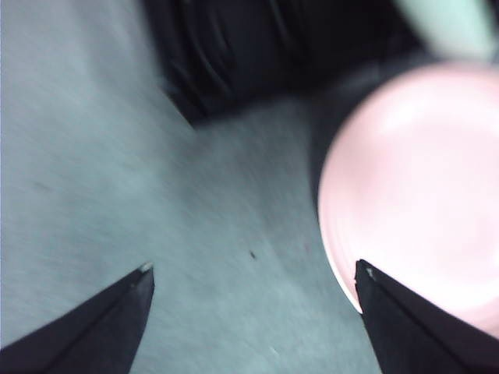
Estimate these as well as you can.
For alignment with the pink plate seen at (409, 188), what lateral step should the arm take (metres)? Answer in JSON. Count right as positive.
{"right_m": 0.118}

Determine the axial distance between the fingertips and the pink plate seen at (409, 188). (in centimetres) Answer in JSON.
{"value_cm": 15.1}

